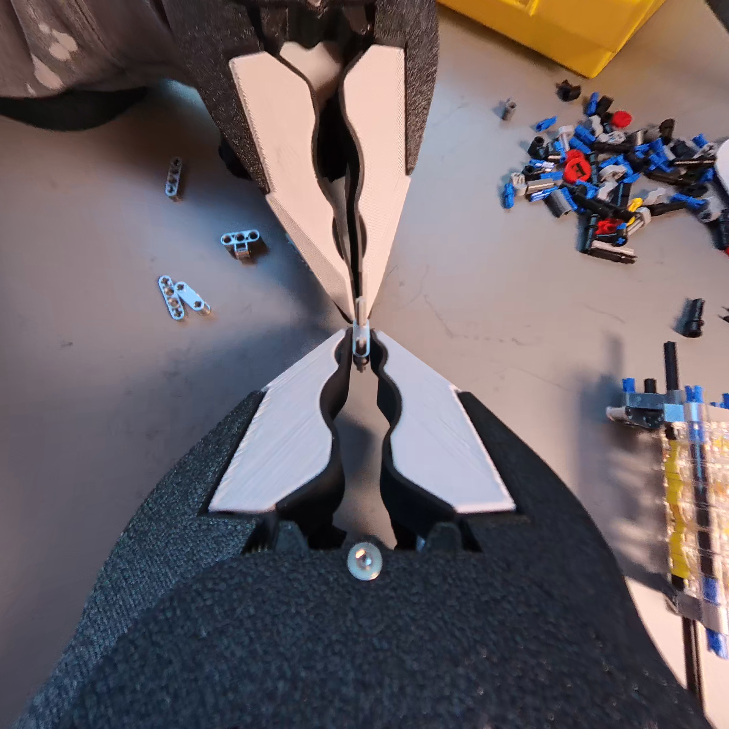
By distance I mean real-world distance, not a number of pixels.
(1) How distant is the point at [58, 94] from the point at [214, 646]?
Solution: About 344 mm.
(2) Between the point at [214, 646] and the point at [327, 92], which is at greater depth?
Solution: The point at [327, 92].
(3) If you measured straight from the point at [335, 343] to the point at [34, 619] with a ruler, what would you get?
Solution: About 189 mm.
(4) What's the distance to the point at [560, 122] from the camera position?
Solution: About 215 mm.
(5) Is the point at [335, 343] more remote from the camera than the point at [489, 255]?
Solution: No.
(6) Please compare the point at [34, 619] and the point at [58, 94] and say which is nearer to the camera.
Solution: The point at [34, 619].
